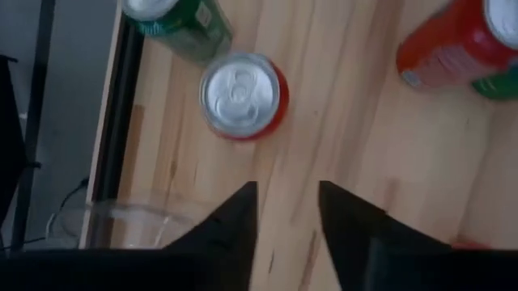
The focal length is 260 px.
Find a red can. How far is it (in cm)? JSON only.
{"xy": [459, 48], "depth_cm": 17.3}
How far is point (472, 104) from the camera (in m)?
0.26
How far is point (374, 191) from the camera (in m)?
0.28
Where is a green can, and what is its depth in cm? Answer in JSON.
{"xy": [186, 23], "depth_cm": 19.1}
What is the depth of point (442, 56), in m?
0.19
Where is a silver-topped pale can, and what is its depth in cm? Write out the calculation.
Pixel: (244, 87)
Edge pixels: (244, 53), (244, 140)
Apparent size = 140 - 53 = 87 px
Real size ≈ 5.6 cm
Depth = focal length · real size / apparent size = 260 · 5.6 / 87 = 16.7 cm
